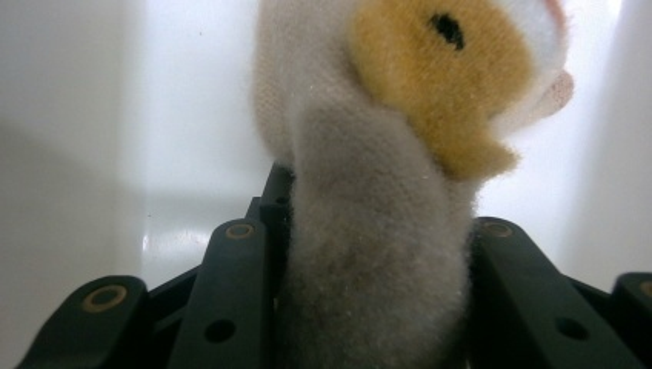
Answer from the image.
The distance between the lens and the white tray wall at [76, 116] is 10.9 cm.
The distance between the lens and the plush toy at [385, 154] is 6.2 cm.
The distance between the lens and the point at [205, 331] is 5.1 cm.
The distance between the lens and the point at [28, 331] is 12.1 cm.
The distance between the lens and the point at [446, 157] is 6.7 cm.
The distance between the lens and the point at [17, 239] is 11.5 cm.
